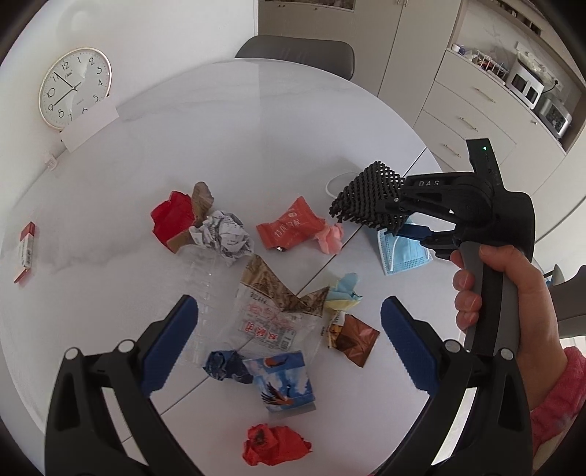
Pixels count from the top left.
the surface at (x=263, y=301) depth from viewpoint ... 0.219 meters
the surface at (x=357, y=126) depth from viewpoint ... 0.430 meters
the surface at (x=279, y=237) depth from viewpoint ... 0.274 meters
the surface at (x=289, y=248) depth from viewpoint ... 0.283 meters
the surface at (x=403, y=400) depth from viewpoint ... 0.198 meters
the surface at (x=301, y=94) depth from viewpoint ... 0.487 meters
